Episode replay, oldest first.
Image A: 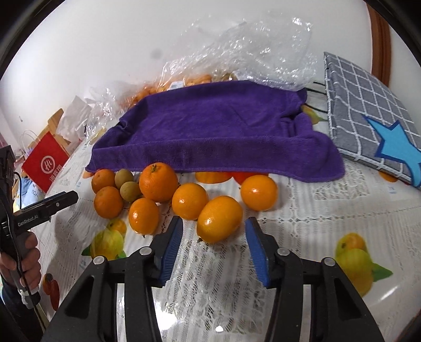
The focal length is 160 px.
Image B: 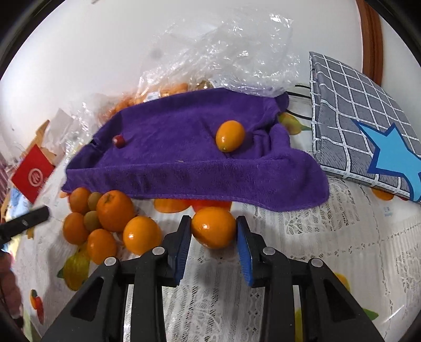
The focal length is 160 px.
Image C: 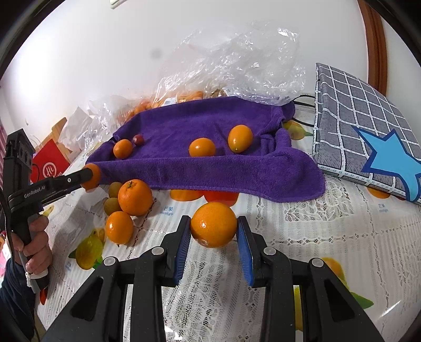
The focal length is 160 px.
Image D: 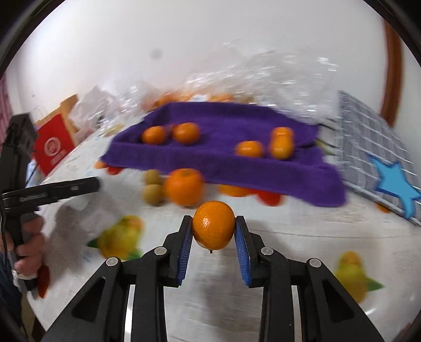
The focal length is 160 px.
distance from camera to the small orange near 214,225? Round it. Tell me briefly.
Somewhere near 4 inches.
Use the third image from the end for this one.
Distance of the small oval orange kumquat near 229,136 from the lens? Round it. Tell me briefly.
Looks like 7 inches.
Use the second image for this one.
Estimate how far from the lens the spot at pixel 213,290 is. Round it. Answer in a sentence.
It's 4 inches away.
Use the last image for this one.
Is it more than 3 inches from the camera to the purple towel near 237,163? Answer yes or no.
Yes
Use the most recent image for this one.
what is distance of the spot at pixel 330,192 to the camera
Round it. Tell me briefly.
Roughly 6 inches.
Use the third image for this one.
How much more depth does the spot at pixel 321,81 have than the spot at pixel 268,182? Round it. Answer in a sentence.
The spot at pixel 321,81 is 3 inches farther back.
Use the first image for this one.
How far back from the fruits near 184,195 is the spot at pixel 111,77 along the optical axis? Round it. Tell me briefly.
Roughly 13 inches farther from the camera.
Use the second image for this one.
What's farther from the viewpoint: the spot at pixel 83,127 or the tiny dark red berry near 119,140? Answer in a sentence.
It would be the spot at pixel 83,127.
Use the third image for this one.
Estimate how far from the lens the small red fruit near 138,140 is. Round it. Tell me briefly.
Around 11 inches.
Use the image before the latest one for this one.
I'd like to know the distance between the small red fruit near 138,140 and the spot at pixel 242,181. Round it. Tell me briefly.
roughly 9 inches
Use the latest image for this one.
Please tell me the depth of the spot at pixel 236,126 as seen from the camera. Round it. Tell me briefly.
About 12 inches.
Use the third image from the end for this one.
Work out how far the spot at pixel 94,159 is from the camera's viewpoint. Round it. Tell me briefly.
9 inches from the camera.
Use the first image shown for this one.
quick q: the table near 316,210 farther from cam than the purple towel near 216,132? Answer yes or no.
No
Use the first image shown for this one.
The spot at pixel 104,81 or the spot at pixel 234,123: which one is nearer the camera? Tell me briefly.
The spot at pixel 234,123, I think.
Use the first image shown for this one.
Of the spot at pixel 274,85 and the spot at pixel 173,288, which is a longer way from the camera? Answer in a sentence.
The spot at pixel 274,85 is the farther one.
